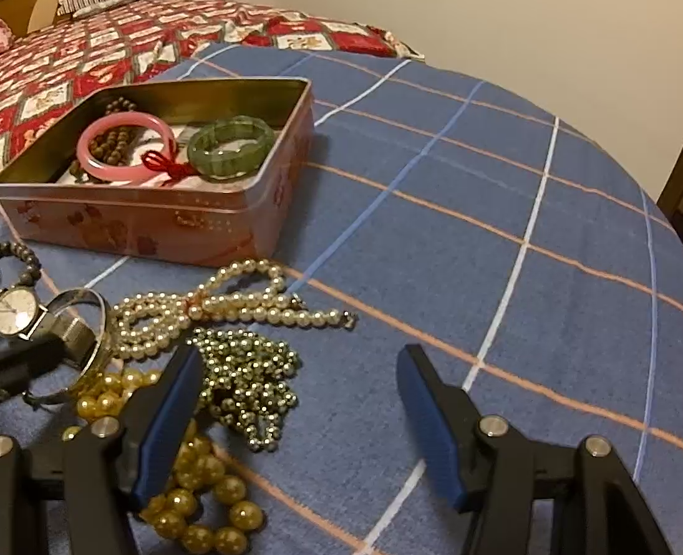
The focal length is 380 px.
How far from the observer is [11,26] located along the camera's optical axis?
112.7cm

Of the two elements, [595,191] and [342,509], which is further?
[595,191]

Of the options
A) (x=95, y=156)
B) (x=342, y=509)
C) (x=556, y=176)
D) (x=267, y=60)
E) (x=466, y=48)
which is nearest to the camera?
(x=342, y=509)

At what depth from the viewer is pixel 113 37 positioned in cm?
66.3

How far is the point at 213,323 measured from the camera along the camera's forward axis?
168mm

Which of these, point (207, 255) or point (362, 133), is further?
point (362, 133)

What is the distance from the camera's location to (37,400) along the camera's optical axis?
12.4 centimetres

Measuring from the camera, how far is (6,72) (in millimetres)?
642

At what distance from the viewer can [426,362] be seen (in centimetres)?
11.0

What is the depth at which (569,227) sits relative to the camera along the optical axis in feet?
0.72

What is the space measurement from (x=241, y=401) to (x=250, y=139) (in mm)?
212

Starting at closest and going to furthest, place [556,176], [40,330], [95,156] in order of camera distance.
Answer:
[40,330] → [95,156] → [556,176]

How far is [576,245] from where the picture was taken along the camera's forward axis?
0.21 m

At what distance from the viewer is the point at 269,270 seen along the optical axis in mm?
185

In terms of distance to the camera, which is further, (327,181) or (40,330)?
(327,181)

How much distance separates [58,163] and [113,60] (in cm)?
33.8

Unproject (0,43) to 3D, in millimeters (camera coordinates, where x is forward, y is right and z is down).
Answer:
(940, -1501, -1050)

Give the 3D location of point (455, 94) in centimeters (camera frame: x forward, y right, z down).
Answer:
(34.6, 12.1, -18.3)

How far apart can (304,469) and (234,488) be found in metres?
0.03

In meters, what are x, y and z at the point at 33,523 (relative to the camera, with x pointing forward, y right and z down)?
(0.048, -0.063, 0.055)

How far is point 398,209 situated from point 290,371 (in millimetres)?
122

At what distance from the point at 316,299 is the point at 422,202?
0.324 ft

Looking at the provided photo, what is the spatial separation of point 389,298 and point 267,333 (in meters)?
0.06
